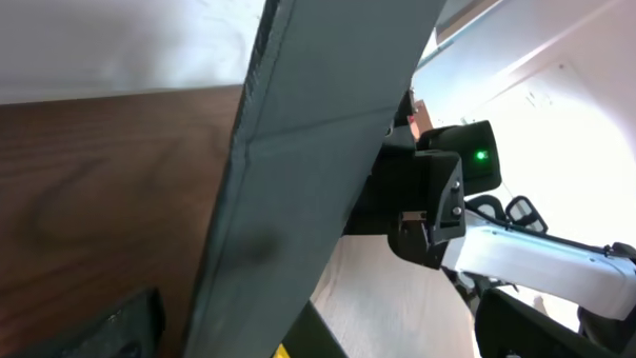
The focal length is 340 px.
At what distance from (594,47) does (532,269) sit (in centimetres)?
361.6

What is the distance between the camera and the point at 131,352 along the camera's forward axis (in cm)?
8.2

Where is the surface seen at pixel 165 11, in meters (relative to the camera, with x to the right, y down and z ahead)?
(-0.152, -0.167, 0.340)

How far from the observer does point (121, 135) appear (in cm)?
34.9

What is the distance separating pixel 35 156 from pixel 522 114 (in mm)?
3710

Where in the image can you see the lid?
(305,152)

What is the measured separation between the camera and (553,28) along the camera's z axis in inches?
114.08

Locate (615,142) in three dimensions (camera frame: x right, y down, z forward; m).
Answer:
(2.636, -0.322, 3.008)

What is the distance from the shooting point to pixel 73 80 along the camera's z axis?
1.086ft

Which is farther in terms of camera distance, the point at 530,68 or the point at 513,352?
the point at 530,68

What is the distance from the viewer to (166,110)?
0.425 meters

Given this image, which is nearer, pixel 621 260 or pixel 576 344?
pixel 576 344

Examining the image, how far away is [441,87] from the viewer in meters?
3.135

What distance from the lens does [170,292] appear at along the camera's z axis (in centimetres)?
30.0

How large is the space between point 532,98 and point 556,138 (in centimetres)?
43.5

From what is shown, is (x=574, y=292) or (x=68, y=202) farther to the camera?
(x=574, y=292)

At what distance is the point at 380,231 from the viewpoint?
0.986ft

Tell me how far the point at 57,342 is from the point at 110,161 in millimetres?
306
